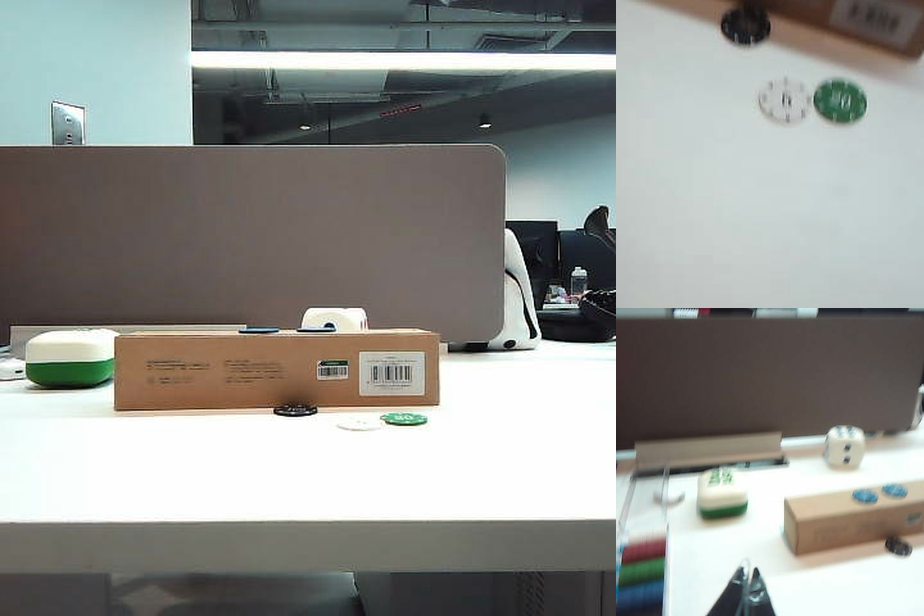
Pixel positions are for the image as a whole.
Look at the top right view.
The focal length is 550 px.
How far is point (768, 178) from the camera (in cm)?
36.8
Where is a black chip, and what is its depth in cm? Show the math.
Location: (746, 26)
Edges: (721, 25), (770, 25)
Size in the image = 770 - 721 = 49 px
Actual size: about 3.9 cm
Depth = focal length * actual size / size in the image = 550 * 3.9 / 49 = 43.8 cm
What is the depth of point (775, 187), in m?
0.365
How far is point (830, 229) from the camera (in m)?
0.354
